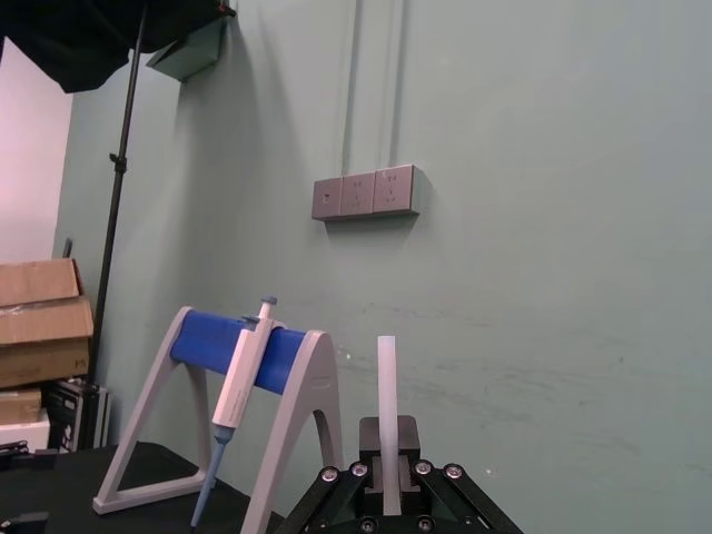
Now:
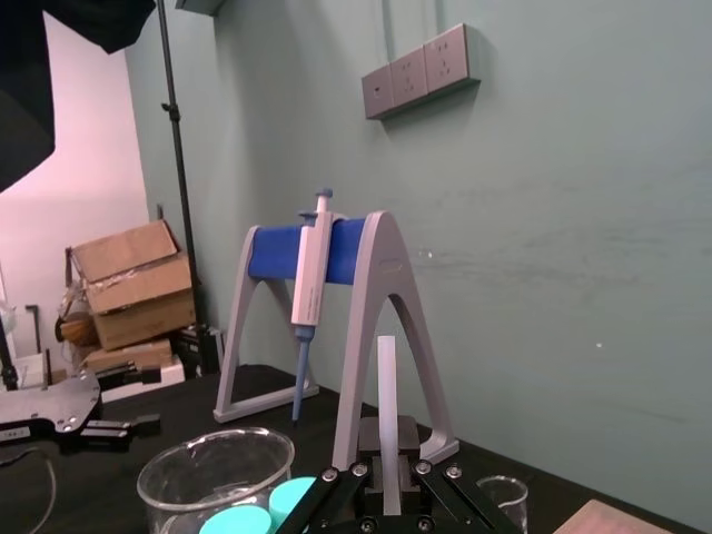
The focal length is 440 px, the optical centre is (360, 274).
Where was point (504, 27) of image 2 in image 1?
[445, 176]
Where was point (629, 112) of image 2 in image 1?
[534, 274]
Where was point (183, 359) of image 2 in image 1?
[51, 416]
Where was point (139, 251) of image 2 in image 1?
[34, 287]
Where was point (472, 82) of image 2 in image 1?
[412, 213]
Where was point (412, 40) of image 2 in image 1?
[366, 162]
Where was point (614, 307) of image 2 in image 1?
[505, 438]
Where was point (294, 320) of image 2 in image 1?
[215, 420]
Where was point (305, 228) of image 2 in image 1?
[245, 331]
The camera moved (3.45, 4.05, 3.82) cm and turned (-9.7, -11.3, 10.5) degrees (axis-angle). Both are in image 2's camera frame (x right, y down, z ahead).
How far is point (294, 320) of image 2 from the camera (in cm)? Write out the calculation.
Match in image 1: (215, 420)
Lens distortion: small
Without the rotation = (215, 420) rotated by (9.7, 11.3, -10.5) degrees = (330, 352)
Disparity in x = 330 - 294 = 36 px
Pixels from centre = 330 - 360 = -30 px
Depth = (focal length · move right - pixels from centre · move ahead) / disparity = (440 · 3.45 - (-30) · 3.82) / 36 = (1518 - (-114.6)) / 36 = 1632.6 / 36 = 45.3 cm
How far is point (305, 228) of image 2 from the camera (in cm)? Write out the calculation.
Match in image 1: (245, 331)
Lens distortion: small
Without the rotation = (245, 331) rotated by (9.7, 11.3, -10.5) degrees = (340, 267)
Disparity in y = 267 - 228 = 39 px
Pixels from centre = 267 - 274 = -7 px
Depth = (focal length · move down - pixels from centre · move ahead) / disparity = (440 · 4.05 - (-7) · 3.82) / 39 = (1782 - (-26.74)) / 39 = 1808.74 / 39 = 46.4 cm
